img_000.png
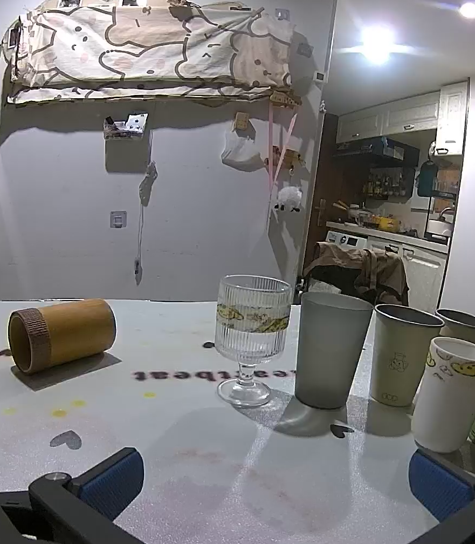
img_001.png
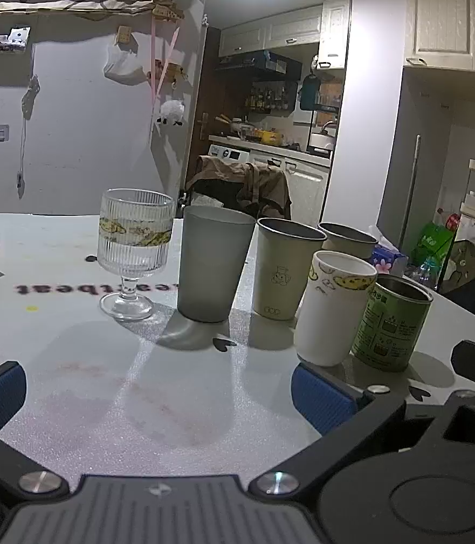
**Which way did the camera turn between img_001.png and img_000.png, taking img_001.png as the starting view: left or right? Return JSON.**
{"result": "left"}

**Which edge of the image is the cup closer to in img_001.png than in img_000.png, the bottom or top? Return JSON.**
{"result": "top"}

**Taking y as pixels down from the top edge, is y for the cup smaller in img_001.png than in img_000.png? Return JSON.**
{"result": "yes"}

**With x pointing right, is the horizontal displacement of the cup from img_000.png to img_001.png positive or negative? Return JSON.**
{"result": "negative"}

